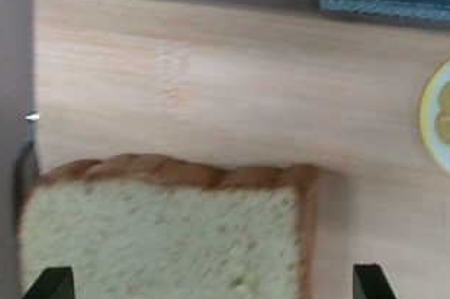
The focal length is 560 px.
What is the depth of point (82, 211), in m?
0.257
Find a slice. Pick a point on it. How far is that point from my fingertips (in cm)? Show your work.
Where the fingertips would meet: pixel (214, 280), depth: about 16.4 cm
Slice: pixel (170, 277), depth: about 25.5 cm
Ahead = object depth - fingertip depth = 25.5 - 16.4 = 9.1 cm
Right of the fingertips: about -2.6 cm
Down from the fingertips: about 3.2 cm
Total distance = sqrt(ahead^2 + right^2 + down^2) = sqrt(9.1^2 + (-2.6)^2 + 3.2^2) = 10.0 cm
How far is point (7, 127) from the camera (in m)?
0.290
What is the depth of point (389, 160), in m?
0.235
